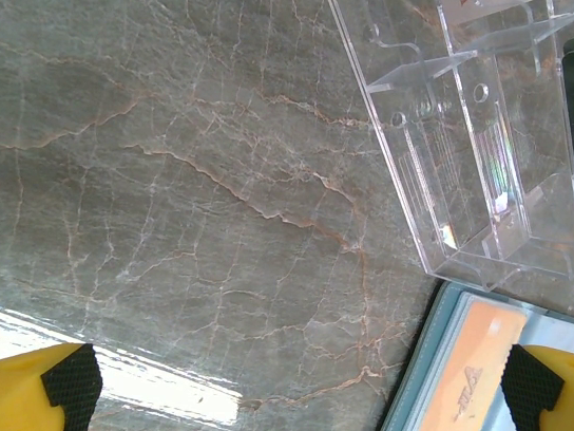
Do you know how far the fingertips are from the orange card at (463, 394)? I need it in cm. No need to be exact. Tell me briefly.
About 17cm straight-line.
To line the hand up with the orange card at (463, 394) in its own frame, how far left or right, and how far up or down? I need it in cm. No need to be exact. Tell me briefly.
Go 9cm to the right and 12cm down.
